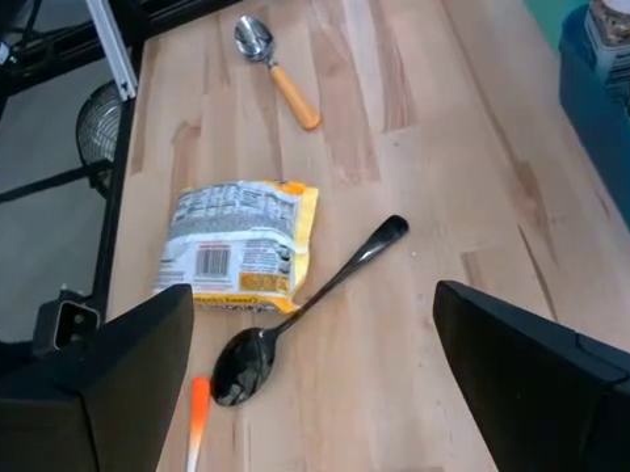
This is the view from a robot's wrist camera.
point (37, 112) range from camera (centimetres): 217.2
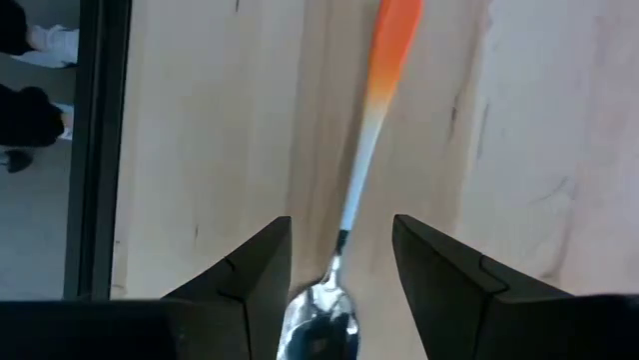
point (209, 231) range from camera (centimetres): 13.4
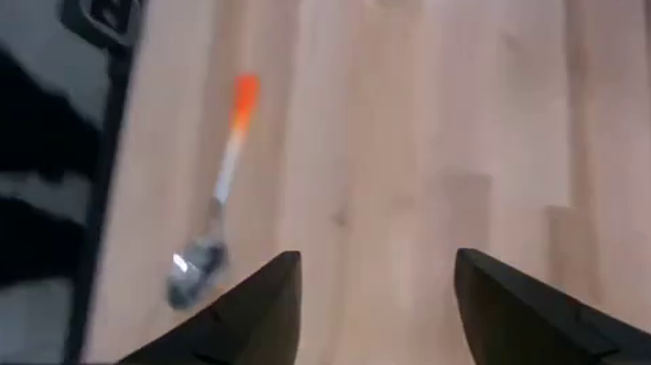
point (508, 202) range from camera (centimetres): 25.5
